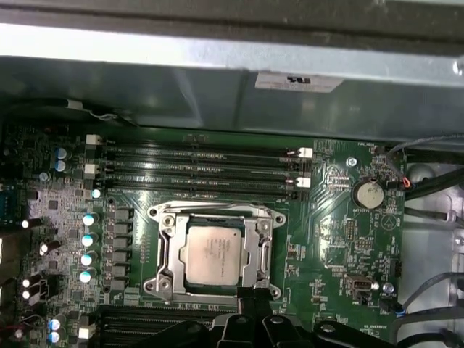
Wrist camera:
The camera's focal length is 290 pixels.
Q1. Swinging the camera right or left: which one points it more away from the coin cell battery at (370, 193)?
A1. left

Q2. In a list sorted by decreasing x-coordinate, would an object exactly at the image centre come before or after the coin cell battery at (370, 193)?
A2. after

